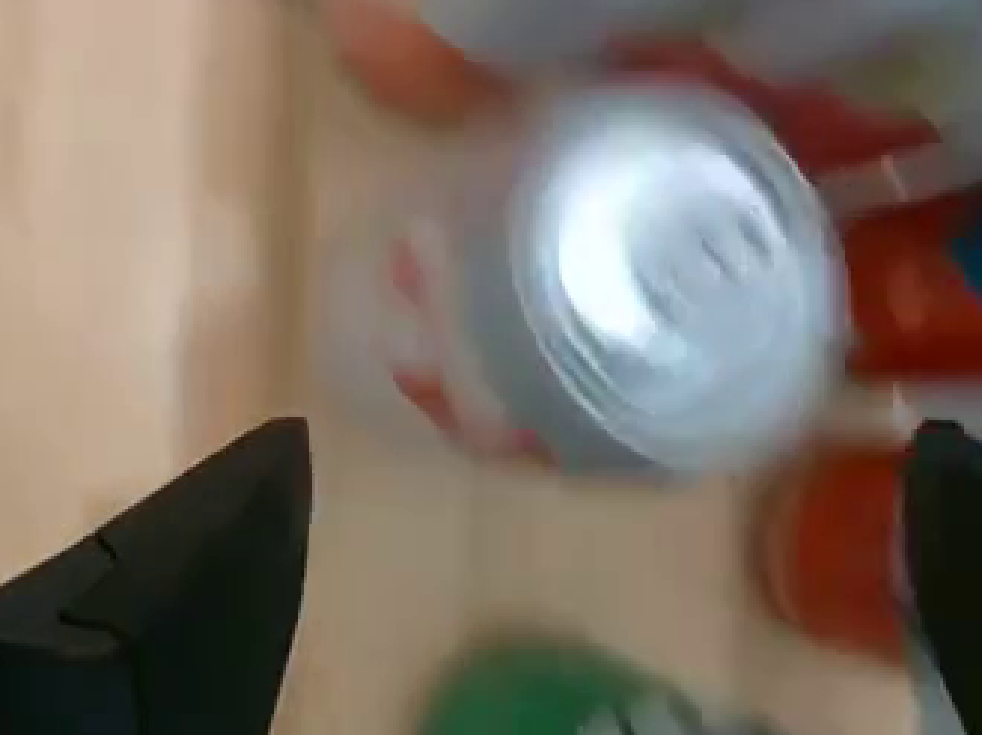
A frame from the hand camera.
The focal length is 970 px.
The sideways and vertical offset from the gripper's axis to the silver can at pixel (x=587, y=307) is 0.1 cm to the left and 0.7 cm up.
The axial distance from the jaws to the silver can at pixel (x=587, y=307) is 3.1 cm.
